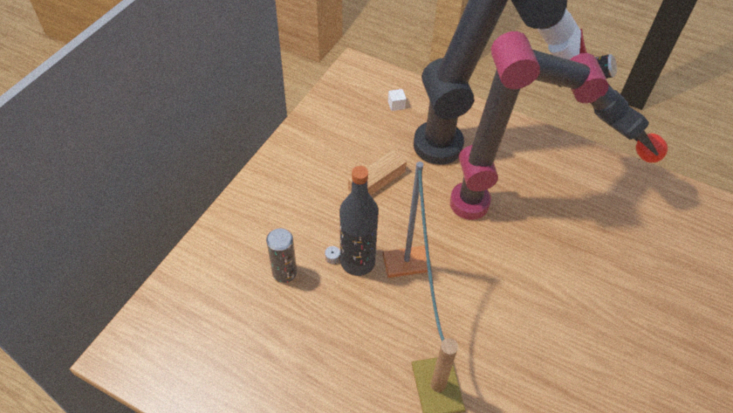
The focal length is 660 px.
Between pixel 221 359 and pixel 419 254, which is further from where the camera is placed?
pixel 419 254

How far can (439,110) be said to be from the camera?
1.44 m

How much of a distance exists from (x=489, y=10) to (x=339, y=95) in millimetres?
556

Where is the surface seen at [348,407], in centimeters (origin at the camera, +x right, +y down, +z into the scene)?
(-3.3, 37.5, 122.7)

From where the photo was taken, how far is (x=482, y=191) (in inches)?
56.77

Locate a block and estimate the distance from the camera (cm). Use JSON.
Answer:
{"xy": [383, 171], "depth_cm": 152.1}

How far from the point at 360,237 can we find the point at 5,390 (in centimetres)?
153.7

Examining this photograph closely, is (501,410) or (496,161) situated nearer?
(501,410)

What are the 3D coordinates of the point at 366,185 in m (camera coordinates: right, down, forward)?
(0.001, -0.038, 1.198)

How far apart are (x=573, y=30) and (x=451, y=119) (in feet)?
1.05

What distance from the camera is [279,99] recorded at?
2132mm

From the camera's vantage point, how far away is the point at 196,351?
4.223 feet

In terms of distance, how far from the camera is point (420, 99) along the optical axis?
1719mm

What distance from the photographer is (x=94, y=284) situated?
5.364 feet

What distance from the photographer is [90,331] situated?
170.0 centimetres

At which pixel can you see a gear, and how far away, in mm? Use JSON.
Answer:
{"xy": [332, 255], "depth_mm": 1400}

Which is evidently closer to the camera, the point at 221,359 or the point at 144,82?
the point at 221,359

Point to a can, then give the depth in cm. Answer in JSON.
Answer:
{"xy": [282, 255], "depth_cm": 129.2}

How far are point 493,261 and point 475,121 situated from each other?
0.42 meters

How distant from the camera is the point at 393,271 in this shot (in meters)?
1.39
